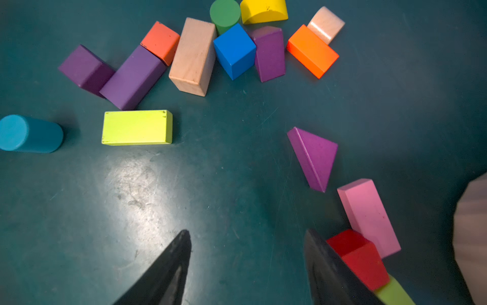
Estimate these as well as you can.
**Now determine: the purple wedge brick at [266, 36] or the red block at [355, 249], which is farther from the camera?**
Ranking the purple wedge brick at [266, 36] and the red block at [355, 249] by depth, the farther comes out as the purple wedge brick.

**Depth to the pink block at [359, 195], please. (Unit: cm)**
The pink block at [359, 195] has a depth from the camera of 15.8 centimetres.

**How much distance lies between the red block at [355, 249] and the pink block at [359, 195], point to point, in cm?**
The segment joining the red block at [355, 249] and the pink block at [359, 195] has a length of 4.3 centimetres.

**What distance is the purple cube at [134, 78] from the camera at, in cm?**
The estimated depth of the purple cube at [134, 78] from the camera is 17.2 centimetres.

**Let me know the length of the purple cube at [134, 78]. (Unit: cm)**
The estimated length of the purple cube at [134, 78] is 6.1 centimetres.

